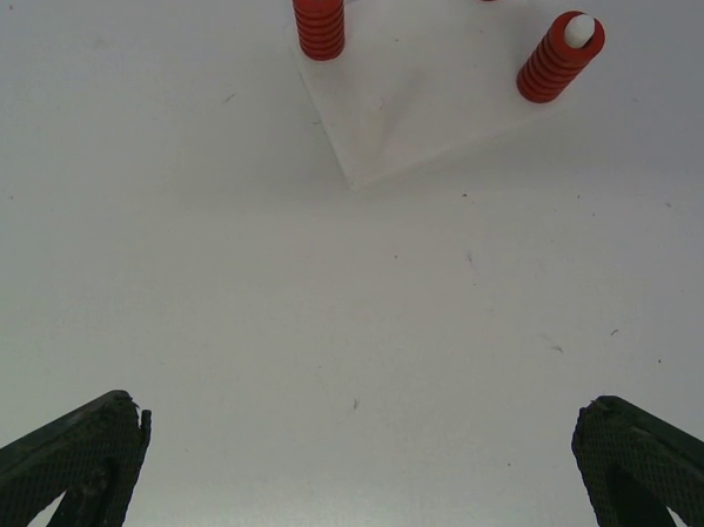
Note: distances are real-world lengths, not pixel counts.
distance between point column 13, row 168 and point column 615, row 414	36.1 cm
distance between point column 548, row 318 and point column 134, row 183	28.2 cm
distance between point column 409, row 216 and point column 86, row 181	21.4 cm
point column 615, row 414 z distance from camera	8.0 cm
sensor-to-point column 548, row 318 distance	29.2 cm
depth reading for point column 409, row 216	30.1 cm
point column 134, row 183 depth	30.1 cm
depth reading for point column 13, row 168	30.2 cm
